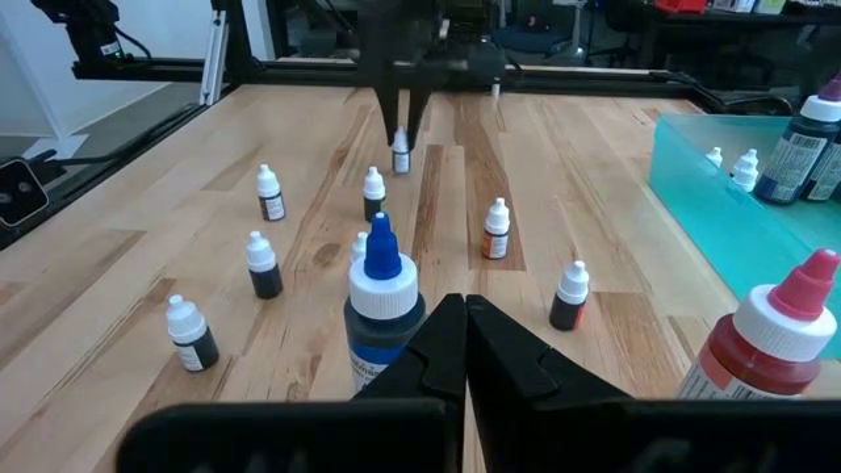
Turn the image a quarter turn counterclockwise. Which of the blue bottle @ (810, 133) or the blue-capped bottle @ (384, 304) would then be further right? the blue-capped bottle
If the image were mirrored left-to-right, which side would the blue-capped bottle @ (384, 304) be on relative to the pink bottle @ (757, 363), left or right? right
If a tool must reach the blue bottle @ (810, 133) from the side not facing the small white-capped bottle @ (497, 224), is that right or left, from the camera's view? right
Scanning the picture right to left like Arabic text, which would you reach first, the pink bottle @ (757, 363) or the small white-capped bottle @ (497, 224)? the pink bottle
Which direction, left or right from the camera's perspective, does the blue-capped bottle @ (384, 304) travel if someone pushes it directly toward the blue bottle @ (810, 133)? right
If the blue bottle @ (810, 133) and the blue-capped bottle @ (384, 304) swapped places, would the blue bottle @ (810, 133) end up farther from the camera than it is now? no
